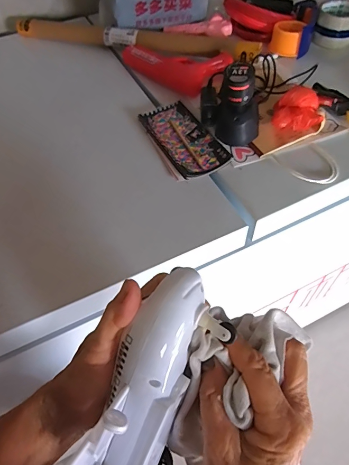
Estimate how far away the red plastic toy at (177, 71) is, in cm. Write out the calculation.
Edge pixels: (121, 53), (232, 62)
Real span ≈ 22.2 cm
Span in pixels = √((232 - 121)² + (62 - 53)²) = 111 px
Focal length ≈ 340 px
Distance from the camera = focal length · real span / span in pixels = 340 · 22.2 / 111 = 68.0 cm
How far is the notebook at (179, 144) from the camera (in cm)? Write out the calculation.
Edge pixels: (166, 105), (209, 173)
Real span ≈ 13.4 cm
Span in pixels = √((209 - 166)² + (173 - 105)²) = 80 px
Distance from the camera = focal length · real span / span in pixels = 340 · 13.4 / 80 = 57.0 cm
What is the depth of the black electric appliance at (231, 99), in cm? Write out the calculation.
Edge pixels: (234, 62), (234, 146)
Real span ≈ 13.5 cm
Span in pixels = 146 - 62 = 84 px
Distance from the camera = focal length · real span / span in pixels = 340 · 13.5 / 84 = 54.6 cm
